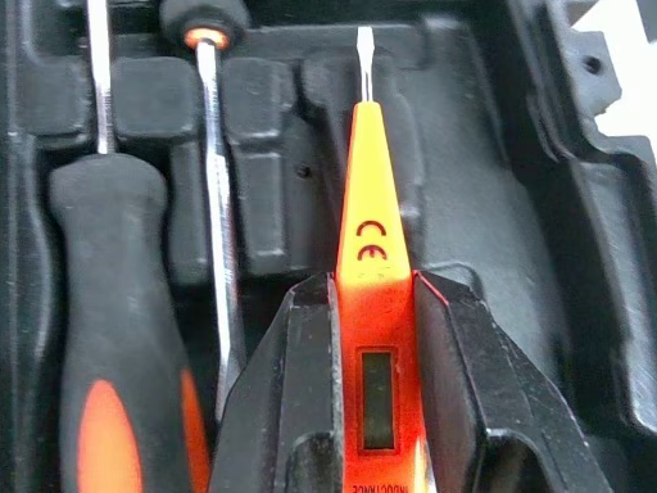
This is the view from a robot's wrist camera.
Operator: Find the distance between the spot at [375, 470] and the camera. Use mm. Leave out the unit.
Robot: 87
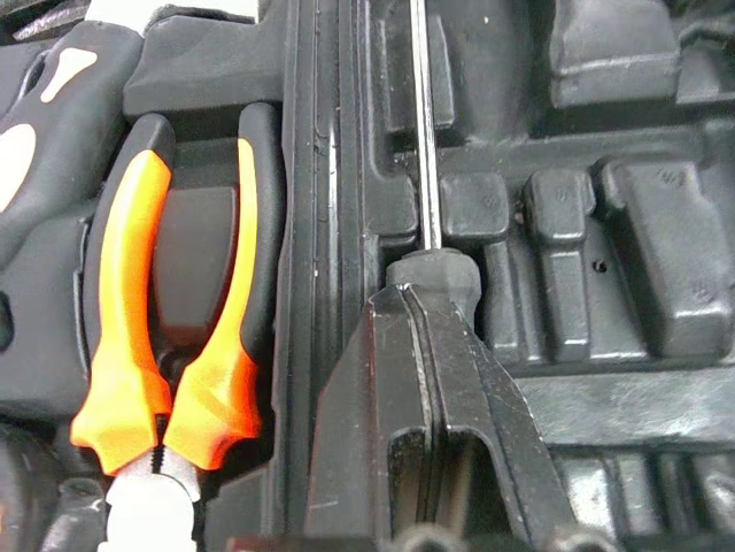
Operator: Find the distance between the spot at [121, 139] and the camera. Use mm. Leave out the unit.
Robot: 139
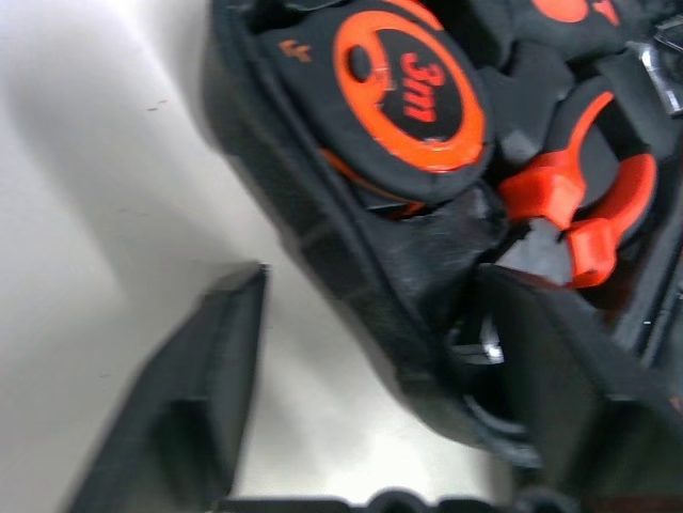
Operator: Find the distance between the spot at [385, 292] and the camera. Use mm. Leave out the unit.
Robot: 97
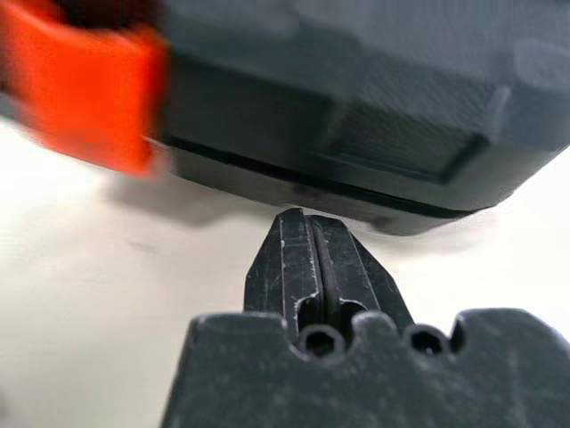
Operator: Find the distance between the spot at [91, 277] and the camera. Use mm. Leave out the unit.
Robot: 98
